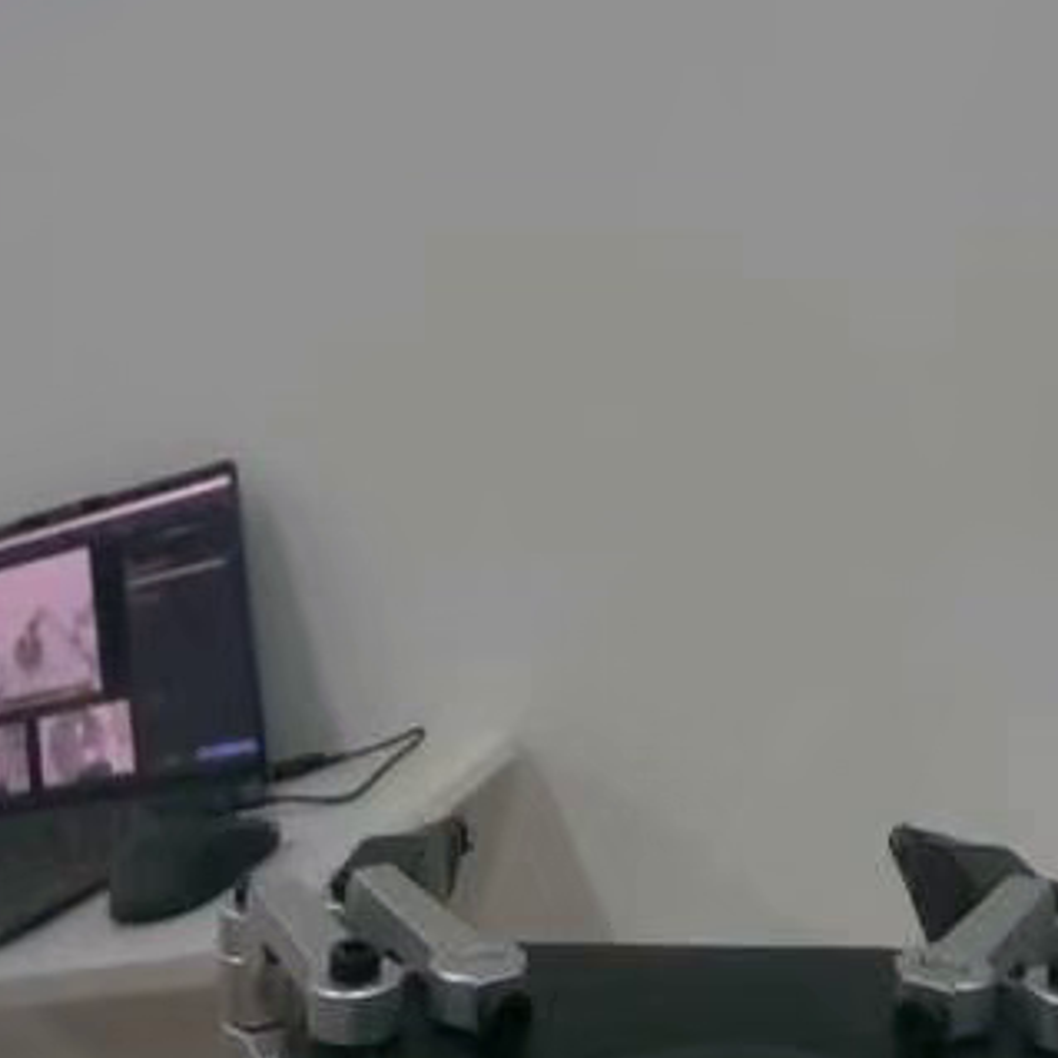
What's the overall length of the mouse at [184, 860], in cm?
approximately 9.1 cm
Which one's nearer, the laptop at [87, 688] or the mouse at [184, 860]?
the mouse
